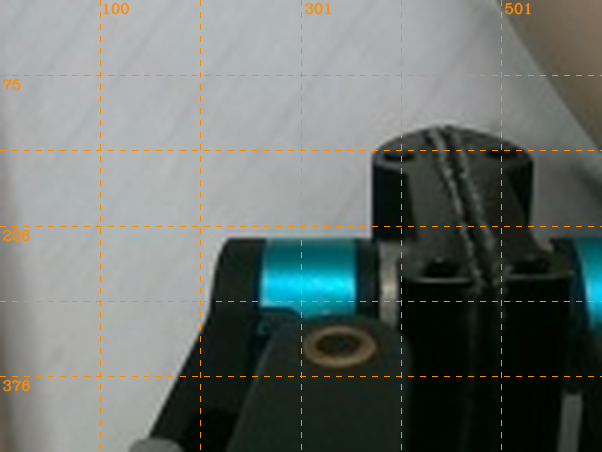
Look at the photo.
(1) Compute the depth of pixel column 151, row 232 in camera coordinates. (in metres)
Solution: 0.146
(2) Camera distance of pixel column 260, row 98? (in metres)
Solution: 0.141
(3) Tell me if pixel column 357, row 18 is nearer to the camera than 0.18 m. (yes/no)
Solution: yes
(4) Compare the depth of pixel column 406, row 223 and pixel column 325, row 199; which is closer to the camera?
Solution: pixel column 406, row 223
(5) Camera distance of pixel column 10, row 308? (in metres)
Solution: 0.160
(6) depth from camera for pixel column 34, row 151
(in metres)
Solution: 0.170
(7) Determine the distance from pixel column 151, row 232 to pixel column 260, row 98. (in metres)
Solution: 0.028
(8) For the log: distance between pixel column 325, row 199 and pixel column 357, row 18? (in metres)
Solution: 0.030
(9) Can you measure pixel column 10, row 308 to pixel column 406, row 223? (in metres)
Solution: 0.096
